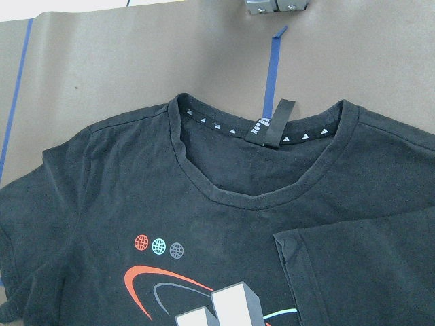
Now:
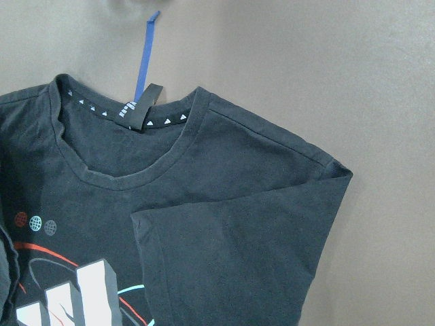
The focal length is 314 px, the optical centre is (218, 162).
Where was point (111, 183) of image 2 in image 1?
[247, 202]
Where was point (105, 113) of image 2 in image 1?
[233, 131]
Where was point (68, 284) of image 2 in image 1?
[203, 310]
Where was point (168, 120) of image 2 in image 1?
[306, 135]
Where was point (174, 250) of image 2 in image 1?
[329, 272]
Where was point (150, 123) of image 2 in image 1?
[286, 139]
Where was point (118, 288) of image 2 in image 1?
[263, 313]
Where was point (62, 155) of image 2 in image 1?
[186, 175]
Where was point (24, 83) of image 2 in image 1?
[134, 104]
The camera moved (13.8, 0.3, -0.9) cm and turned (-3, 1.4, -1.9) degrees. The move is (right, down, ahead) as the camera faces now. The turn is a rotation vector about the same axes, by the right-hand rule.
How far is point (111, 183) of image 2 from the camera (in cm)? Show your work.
Same point in image 1: (247, 202)
Lens distortion: small
Without the rotation = (247, 202) rotated by (3, -1.4, 1.9) degrees = (238, 186)
Parallax in x = 238 - 111 = 127 px
Pixels from centre = 238 - 218 = 20 px
Depth = (focal length * move right - pixels from centre * move ahead) / parallax = (314 * 13.8 - 20 * (-0.9)) / 127 = (4333.2 - (-18)) / 127 = 4351.2 / 127 = 34.3 cm
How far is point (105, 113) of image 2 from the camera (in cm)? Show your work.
Same point in image 1: (233, 131)
Lens distortion: small
Without the rotation = (233, 131) rotated by (3, -1.4, 1.9) degrees = (227, 115)
Parallax in x = 227 - 105 = 122 px
Pixels from centre = 227 - 218 = 9 px
Depth = (focal length * move right - pixels from centre * move ahead) / parallax = (314 * 13.8 - 9 * (-0.9)) / 122 = (4333.2 - (-8.1)) / 122 = 4341.3 / 122 = 35.6 cm
